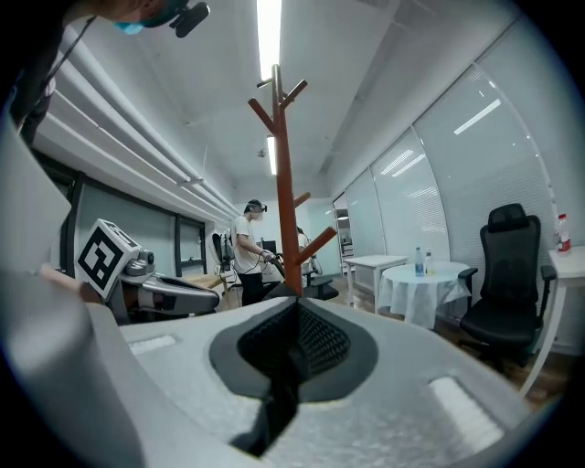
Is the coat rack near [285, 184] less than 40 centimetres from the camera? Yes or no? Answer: Yes
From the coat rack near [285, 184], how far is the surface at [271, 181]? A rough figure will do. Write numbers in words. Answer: Four hundred forty-five centimetres
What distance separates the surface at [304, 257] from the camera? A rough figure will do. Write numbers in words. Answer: Twenty-four centimetres
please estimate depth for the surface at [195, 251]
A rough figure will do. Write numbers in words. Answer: Two hundred sixty-five centimetres
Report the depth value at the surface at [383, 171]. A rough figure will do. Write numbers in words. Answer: One hundred ninety-nine centimetres
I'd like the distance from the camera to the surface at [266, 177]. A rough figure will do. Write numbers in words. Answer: Four hundred twenty-nine centimetres
